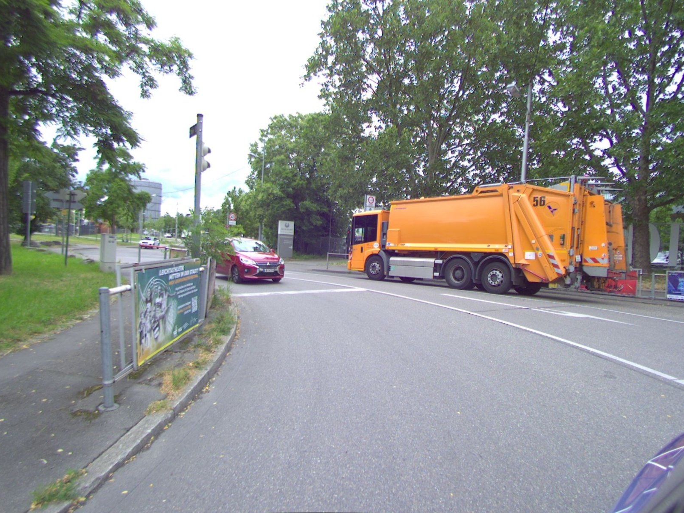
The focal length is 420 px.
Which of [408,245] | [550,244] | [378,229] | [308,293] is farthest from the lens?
[378,229]

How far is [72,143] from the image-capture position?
960 centimetres

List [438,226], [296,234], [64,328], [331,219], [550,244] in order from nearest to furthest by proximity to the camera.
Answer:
[64,328] → [550,244] → [438,226] → [296,234] → [331,219]

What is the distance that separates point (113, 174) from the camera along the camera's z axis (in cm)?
5479

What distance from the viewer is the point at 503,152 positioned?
87.8ft

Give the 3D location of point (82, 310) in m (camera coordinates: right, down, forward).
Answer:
(-4.26, 0.85, 6.76)

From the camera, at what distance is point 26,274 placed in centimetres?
998

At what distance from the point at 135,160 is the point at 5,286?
56047 mm

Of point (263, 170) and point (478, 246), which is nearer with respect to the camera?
point (478, 246)

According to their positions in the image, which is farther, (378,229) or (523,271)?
(378,229)

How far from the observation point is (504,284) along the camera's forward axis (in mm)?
13524

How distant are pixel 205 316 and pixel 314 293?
449cm

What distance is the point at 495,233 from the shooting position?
13.8 metres

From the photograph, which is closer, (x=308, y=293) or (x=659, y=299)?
(x=308, y=293)

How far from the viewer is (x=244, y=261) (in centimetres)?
1335

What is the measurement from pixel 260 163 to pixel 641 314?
32.6 meters

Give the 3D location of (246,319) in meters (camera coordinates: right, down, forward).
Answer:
(-1.74, 1.10, 7.63)

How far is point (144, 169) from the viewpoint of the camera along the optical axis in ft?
191

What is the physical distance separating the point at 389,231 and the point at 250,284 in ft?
20.7

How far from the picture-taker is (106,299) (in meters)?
3.37

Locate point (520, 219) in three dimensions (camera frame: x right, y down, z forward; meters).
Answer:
(5.44, -1.10, 13.28)

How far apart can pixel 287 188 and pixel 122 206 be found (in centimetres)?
3105

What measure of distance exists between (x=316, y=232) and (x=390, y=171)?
17.0 meters
